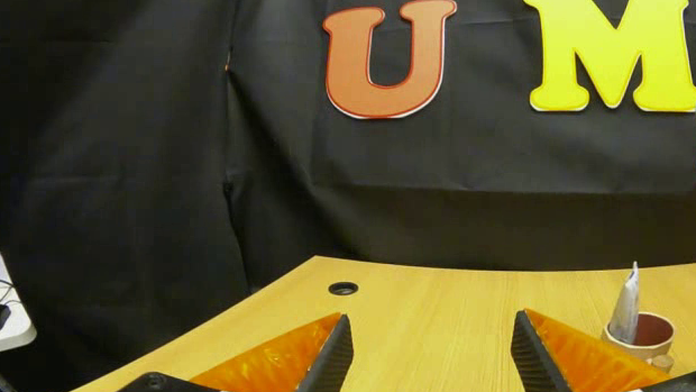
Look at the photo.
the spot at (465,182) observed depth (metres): 0.69
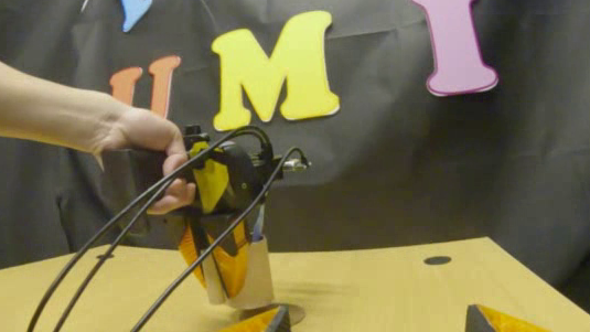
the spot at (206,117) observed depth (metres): 1.00
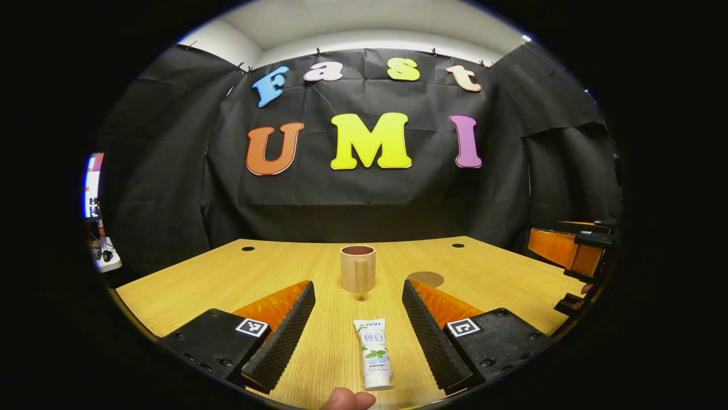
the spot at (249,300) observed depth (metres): 0.28
